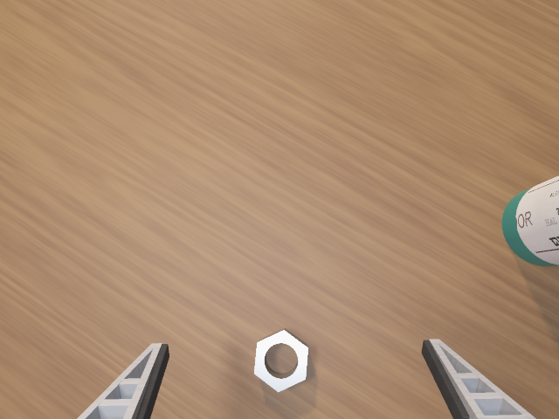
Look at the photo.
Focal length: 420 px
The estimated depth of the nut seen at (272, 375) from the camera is 20.6 cm.
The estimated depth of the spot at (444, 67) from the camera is 24.7 cm.
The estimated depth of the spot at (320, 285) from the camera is 22.6 cm.
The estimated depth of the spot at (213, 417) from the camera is 21.5 cm.
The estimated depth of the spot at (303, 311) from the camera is 22.3 cm.
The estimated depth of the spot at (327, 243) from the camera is 23.0 cm.
